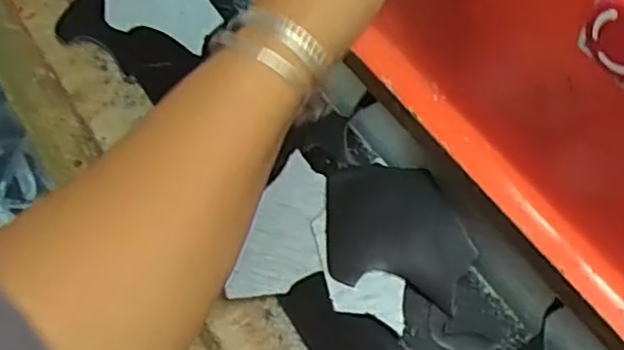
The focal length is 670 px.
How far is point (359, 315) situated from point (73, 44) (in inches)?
13.86

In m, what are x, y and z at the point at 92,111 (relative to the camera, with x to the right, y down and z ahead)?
(-0.186, -0.053, 0.563)

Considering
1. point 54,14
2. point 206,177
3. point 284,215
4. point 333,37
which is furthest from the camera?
point 54,14

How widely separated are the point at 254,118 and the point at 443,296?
247 millimetres

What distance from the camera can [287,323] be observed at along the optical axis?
1.527 feet

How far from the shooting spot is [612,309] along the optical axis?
1.270 ft

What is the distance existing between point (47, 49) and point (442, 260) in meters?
0.393

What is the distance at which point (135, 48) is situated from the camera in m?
0.603

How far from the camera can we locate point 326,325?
1.529 feet

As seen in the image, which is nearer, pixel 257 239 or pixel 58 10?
pixel 257 239

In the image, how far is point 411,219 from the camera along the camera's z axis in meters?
0.507

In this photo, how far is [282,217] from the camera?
51.3cm

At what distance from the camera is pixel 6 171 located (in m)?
1.167

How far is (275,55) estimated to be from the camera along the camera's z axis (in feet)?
1.011

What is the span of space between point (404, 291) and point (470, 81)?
15.8cm

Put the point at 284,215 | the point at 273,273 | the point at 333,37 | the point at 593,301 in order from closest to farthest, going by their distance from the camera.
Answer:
the point at 333,37 → the point at 593,301 → the point at 273,273 → the point at 284,215

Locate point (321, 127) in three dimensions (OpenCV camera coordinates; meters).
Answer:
(0.008, -0.040, 0.558)

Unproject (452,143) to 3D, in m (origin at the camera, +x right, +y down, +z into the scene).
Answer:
(0.096, -0.021, 0.453)

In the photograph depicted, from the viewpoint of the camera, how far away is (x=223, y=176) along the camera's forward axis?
0.943 ft

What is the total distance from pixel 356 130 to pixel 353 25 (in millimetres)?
245

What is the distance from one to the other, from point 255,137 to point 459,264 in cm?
24.6

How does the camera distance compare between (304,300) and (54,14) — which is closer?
(304,300)

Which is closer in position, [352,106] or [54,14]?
[352,106]
